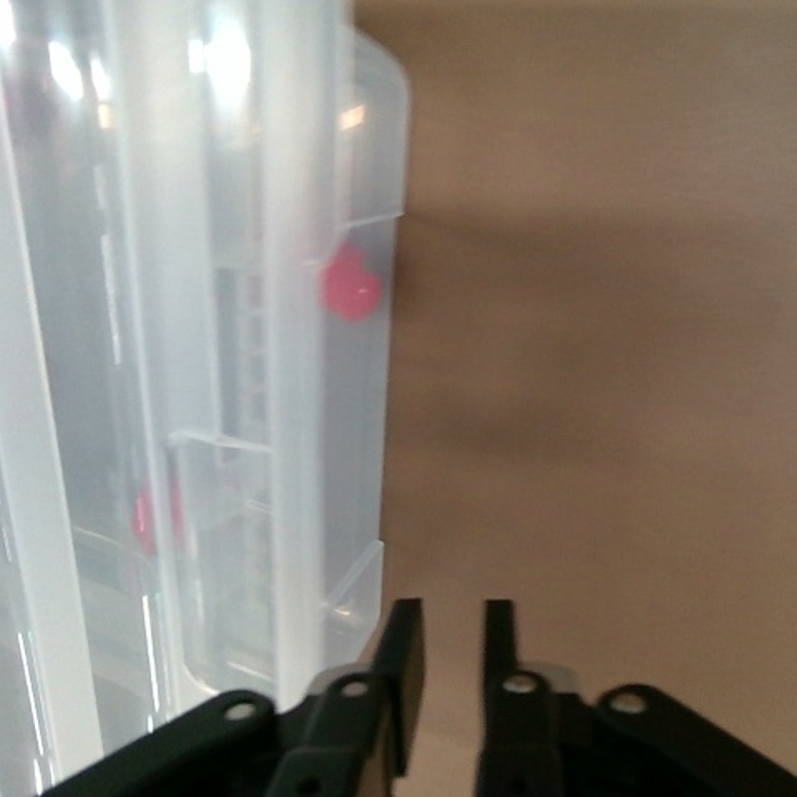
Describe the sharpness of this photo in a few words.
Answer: Somewhat blurry and soft
How far does the arm still need to advance before the fingertips are even with the spot at (351, 288), in centimetres? Digits only.
Answer: 16
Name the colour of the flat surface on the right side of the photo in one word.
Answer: Brown
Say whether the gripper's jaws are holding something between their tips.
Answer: No, there is nothing between the tips of the jaws.
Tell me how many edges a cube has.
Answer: A cube has 12 edges.
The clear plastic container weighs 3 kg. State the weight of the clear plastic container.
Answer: 3 kg
Say whether the arm needs to shift left or right to align with the spot at (351, 288).
Answer: left
